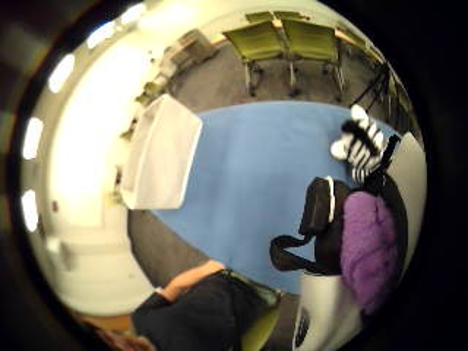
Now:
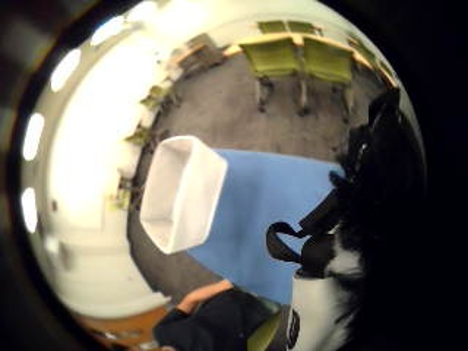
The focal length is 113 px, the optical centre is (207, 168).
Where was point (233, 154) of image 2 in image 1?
[210, 116]
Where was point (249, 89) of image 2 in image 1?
[240, 77]
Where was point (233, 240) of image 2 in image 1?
[209, 200]
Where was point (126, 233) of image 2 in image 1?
[127, 230]
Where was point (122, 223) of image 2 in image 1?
[122, 219]
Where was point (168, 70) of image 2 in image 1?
[162, 67]
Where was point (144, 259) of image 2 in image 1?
[143, 255]
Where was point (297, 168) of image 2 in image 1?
[272, 112]
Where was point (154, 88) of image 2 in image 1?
[148, 85]
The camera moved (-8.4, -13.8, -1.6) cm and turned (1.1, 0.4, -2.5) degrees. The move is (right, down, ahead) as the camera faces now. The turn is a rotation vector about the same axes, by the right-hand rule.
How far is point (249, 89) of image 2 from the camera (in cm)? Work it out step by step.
Match in image 1: (240, 77)
Lens distortion: too large to triangulate
Depth ≈ 140.4 cm
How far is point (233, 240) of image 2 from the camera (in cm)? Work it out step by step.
Match in image 1: (209, 200)
Lens distortion: too large to triangulate
Depth ≈ 32.2 cm
